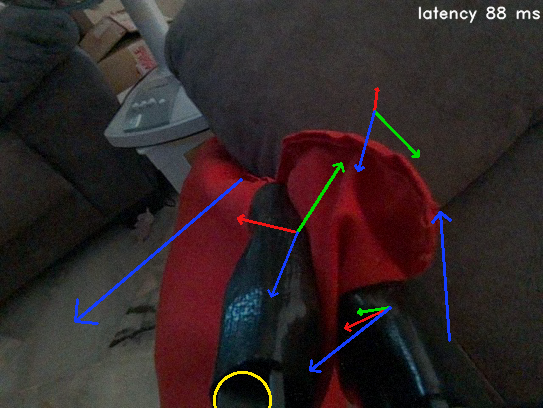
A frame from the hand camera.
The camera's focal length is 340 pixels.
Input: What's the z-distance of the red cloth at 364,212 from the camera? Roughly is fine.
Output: 6 cm.
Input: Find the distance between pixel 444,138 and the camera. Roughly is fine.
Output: 20 cm.
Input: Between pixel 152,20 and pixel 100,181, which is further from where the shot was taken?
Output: Pixel 100,181.
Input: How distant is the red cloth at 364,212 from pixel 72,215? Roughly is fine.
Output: 98 cm.
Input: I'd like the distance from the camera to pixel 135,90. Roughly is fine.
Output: 67 cm.
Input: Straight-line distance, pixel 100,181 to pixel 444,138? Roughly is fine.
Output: 87 cm.
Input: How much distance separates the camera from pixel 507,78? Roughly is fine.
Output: 20 cm.
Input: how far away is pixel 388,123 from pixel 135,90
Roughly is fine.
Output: 61 cm.
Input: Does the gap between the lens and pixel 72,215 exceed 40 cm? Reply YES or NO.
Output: YES.
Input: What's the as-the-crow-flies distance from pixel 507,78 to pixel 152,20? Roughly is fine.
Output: 59 cm.
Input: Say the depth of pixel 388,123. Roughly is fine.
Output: 19 cm.
